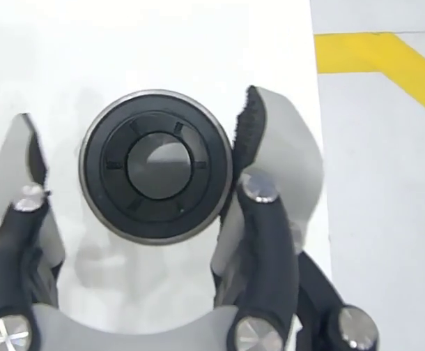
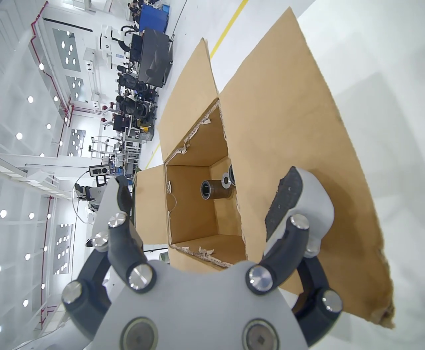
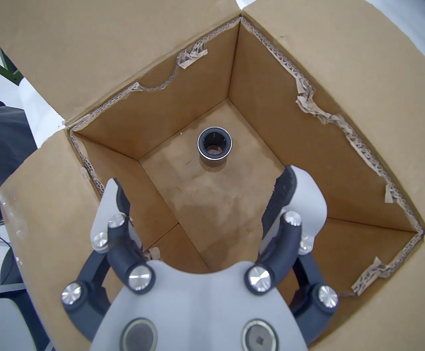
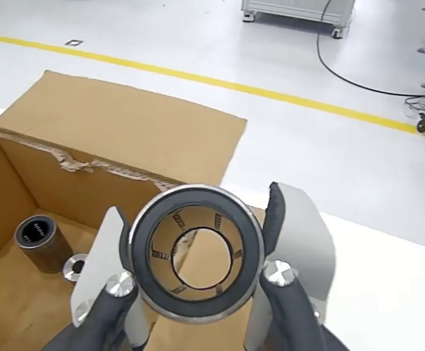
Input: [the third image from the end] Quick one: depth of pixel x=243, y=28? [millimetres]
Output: It's about 1383 millimetres away.
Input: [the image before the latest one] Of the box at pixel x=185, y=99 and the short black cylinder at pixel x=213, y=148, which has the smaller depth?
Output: The box, I think.
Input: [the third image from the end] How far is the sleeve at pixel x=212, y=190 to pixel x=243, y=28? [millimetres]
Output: roughly 1701 millimetres
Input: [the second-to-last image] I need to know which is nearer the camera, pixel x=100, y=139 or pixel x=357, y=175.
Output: It looks like pixel x=357, y=175 is nearer.
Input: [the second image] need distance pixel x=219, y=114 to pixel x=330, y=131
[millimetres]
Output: Around 188 millimetres.
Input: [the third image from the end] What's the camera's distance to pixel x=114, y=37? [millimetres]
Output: About 3288 millimetres from the camera.
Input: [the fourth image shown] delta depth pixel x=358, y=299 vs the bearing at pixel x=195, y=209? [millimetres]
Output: By about 276 millimetres.
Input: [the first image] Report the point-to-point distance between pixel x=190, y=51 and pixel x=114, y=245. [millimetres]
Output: I get 109 millimetres.
